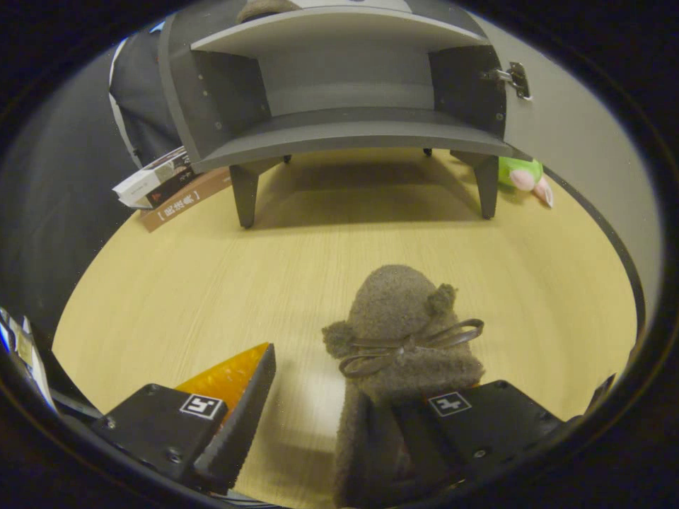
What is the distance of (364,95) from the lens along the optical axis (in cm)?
36.5

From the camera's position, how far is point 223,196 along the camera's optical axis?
399 millimetres

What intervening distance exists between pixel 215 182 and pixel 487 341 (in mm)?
520

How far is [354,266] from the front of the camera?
23.0cm

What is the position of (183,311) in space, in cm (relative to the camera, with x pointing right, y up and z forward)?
(-16.8, -7.0, 20.3)

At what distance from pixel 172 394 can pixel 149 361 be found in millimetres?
167

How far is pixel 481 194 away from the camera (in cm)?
25.5

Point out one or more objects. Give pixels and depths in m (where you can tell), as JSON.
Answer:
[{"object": "shoe cabinet", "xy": [349, 92], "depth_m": 0.361}, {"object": "table", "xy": [215, 283], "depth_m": 0.231}, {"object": "brown slipper", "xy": [402, 340]}]

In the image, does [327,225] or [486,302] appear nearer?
[486,302]

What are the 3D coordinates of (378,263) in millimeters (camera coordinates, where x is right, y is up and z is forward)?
(39, -10, 229)

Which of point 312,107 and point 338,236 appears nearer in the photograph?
point 338,236

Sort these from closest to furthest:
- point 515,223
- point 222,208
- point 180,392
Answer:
point 180,392
point 515,223
point 222,208

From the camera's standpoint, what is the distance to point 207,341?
174 millimetres

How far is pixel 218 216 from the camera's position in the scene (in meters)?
0.343

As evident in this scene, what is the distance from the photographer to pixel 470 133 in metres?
0.198

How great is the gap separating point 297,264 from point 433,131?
0.220 meters

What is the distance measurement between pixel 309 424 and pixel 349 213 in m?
0.270

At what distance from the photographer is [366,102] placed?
1.246 ft
